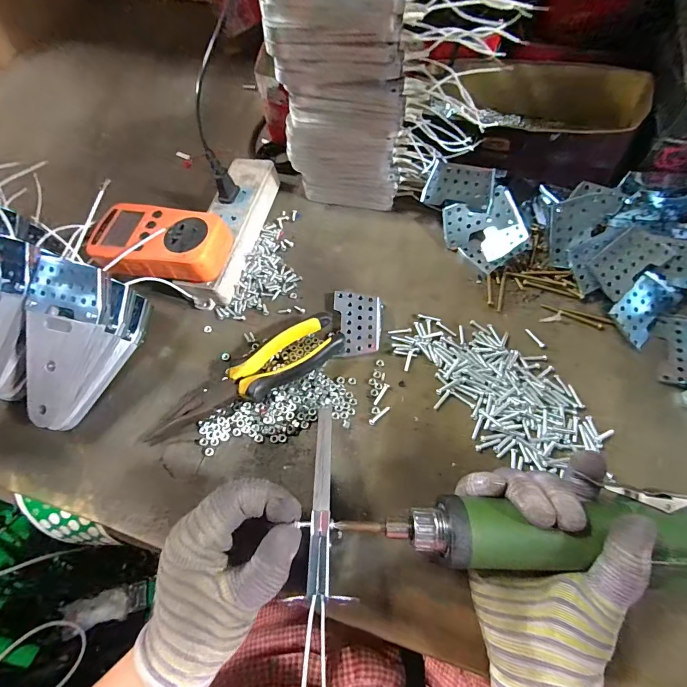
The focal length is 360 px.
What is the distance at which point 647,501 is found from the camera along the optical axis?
22.7 centimetres

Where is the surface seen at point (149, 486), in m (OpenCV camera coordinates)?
(-0.166, 0.122, 0.308)

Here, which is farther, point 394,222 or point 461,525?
point 394,222

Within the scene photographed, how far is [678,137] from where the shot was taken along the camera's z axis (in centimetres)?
32.9

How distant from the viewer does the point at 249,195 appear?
15.78 inches

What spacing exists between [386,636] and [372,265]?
328mm

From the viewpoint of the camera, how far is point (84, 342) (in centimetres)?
29.2

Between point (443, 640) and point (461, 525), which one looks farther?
point (443, 640)

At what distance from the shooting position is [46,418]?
30.1 centimetres

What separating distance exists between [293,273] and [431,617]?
32.5cm

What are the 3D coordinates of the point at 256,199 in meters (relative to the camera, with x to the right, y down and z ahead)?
(-0.095, -0.158, 0.395)

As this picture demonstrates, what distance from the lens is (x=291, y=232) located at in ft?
1.365

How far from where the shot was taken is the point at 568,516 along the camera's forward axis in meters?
0.208

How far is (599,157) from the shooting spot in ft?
1.191

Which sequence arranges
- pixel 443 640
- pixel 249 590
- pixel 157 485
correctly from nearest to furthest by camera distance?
pixel 249 590, pixel 443 640, pixel 157 485

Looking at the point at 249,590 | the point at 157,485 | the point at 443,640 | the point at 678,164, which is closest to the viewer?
the point at 249,590

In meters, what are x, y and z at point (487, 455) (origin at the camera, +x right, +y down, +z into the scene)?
(0.123, 0.096, 0.307)

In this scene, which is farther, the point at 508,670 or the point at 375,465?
the point at 375,465

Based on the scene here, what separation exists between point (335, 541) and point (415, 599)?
0.229 feet

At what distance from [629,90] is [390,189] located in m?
0.261

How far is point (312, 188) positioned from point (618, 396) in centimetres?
38.9

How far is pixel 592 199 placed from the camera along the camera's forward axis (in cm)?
35.0

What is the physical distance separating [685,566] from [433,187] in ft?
1.217
